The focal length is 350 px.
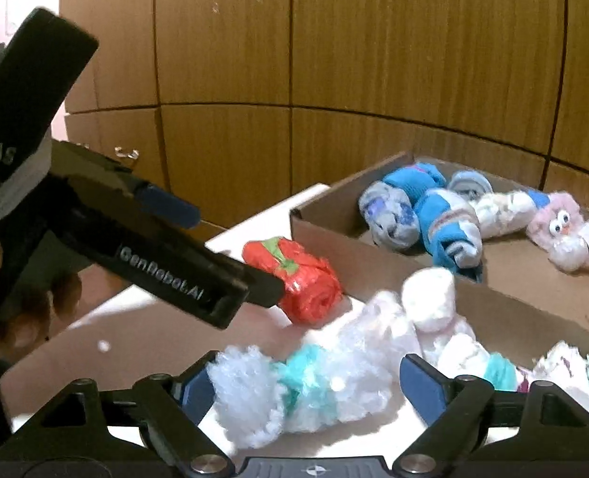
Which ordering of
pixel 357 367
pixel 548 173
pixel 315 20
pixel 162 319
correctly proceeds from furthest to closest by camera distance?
pixel 315 20 → pixel 548 173 → pixel 162 319 → pixel 357 367

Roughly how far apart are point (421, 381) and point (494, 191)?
0.999ft

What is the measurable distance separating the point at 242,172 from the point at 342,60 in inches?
9.57

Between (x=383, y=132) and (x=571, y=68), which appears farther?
(x=383, y=132)

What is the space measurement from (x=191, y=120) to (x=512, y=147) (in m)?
0.491

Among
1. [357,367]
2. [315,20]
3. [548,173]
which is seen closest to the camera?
[357,367]

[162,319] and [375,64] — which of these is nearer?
[162,319]

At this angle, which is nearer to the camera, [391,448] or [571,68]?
[391,448]

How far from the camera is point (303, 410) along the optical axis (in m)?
0.116

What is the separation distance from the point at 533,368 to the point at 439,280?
86mm

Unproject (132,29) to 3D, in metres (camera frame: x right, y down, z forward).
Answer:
(-0.322, -0.422, 0.553)

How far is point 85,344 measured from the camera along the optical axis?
20.0cm

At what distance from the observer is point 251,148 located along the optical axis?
52.2 centimetres

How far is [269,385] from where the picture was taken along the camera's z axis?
0.109 meters

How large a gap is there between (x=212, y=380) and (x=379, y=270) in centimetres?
13.8

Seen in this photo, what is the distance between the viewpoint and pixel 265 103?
475mm

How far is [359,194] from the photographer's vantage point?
1.007 feet

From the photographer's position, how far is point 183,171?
0.634m

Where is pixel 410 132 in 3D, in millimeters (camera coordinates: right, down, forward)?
(129, -123, 373)

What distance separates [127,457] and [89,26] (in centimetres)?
94.2

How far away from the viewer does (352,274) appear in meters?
0.228

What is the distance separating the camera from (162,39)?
1.727 ft

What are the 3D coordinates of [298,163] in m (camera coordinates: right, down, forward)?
(0.004, -0.105, 0.481)
